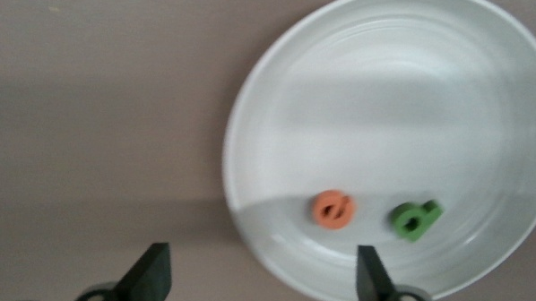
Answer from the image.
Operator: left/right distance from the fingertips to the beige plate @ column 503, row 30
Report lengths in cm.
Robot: 12.7 to the right
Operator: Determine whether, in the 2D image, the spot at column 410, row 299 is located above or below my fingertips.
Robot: below
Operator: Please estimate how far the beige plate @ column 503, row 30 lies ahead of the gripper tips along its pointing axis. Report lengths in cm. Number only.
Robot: 3.4
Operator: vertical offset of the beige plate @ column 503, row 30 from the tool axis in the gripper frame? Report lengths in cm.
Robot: 11.0 up
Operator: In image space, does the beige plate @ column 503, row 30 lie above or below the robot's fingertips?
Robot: above
